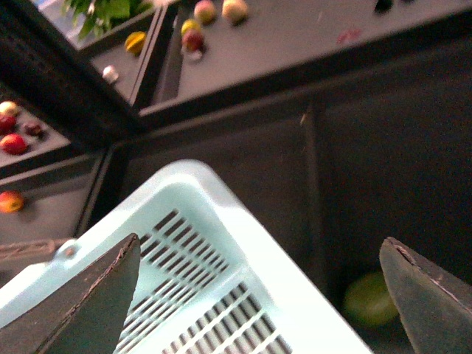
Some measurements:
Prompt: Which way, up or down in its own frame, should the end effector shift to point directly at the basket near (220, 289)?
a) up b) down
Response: b

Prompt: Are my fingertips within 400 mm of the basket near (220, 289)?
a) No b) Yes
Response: b

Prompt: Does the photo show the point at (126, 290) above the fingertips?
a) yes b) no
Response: b

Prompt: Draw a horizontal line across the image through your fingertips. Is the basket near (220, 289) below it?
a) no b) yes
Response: b

